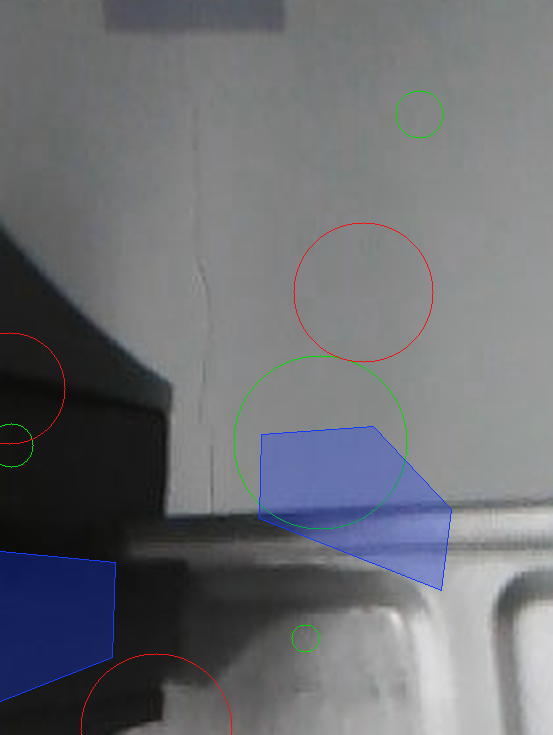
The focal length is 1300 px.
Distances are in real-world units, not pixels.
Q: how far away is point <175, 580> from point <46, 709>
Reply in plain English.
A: They're about 0.9 inches apart.
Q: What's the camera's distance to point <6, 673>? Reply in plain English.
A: Around 3.6 inches.
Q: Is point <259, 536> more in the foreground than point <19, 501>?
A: no
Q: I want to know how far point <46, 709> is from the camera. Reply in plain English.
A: The camera is 3.9 inches from point <46, 709>.
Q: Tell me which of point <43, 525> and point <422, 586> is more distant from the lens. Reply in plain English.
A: Probably point <422, 586>.
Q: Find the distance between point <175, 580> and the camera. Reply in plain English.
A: That's 4.7 inches.
